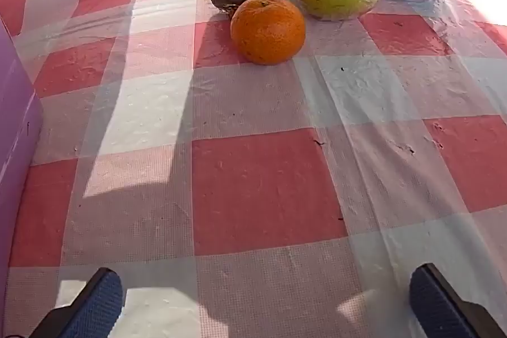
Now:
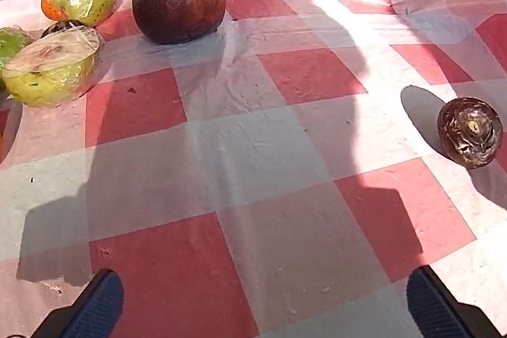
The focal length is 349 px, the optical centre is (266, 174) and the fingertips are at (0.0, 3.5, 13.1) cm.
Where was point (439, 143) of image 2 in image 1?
out of view
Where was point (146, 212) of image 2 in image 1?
[456, 106]
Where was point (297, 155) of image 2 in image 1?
out of view
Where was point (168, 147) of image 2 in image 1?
[453, 68]
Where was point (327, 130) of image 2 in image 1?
out of view
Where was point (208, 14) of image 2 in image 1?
out of view
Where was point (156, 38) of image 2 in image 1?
out of view
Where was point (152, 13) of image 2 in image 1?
out of view
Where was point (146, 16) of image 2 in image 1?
out of view
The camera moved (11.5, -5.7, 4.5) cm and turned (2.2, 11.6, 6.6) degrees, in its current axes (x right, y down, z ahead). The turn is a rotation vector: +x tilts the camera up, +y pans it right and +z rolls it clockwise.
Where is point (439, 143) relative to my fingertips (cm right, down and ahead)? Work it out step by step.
In image 1: out of view, so can't triangulate
Depth by eye ≈ 18.7 cm
Right of the camera ≈ 10.2 cm
Down from the camera ≈ -1.9 cm
Offset = (right, down, depth) − fingertips = (10.2, -1.9, 18.7) − (0.0, 3.5, 13.1) = (10.2, -5.4, 5.6) cm
Between the fingers? no
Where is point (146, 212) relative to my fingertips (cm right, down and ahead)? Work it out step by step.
In image 1: (456, 106)
Lens distortion: too large to triangulate
Depth by eye ≈ 14.3 cm
Right of the camera ≈ -5.2 cm
Down from the camera ≈ 1.6 cm
Offset = (right, down, depth) − fingertips = (-5.2, 1.6, 14.3) − (0.0, 3.5, 13.1) = (-5.2, -1.9, 1.2) cm
Between the fingers? no
